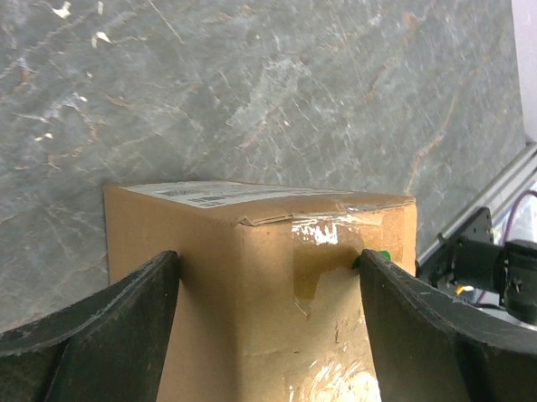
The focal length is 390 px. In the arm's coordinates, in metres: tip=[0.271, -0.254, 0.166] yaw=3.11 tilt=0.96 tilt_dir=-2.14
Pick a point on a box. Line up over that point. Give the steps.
Box: at (270, 360)
Where the gripper would land: (267, 256)
Offset right in the image ≈ -0.012 m
Offset up in the image ≈ -0.030 m
Image right, in the arm's axes = (cos(yaw), sin(yaw)) = (cos(3.11), sin(3.11)) = (-1.000, 0.032)
Image up, in the arm's axes = (-sin(yaw), cos(yaw)) = (-0.032, -1.000)
Move = offset right · image right + offset up · image up = -0.012 · (-1.000, 0.032) + (-0.030) · (-0.032, -1.000) = (0.013, 0.030) m
New position = tip + move = (0.271, -0.254) + (0.013, 0.030) = (0.284, -0.224) m
Length of the move = √(0.013² + 0.030²) = 0.033 m
Lined up to begin with (within 0.02 m)? 0.033 ≥ 0.02, so no
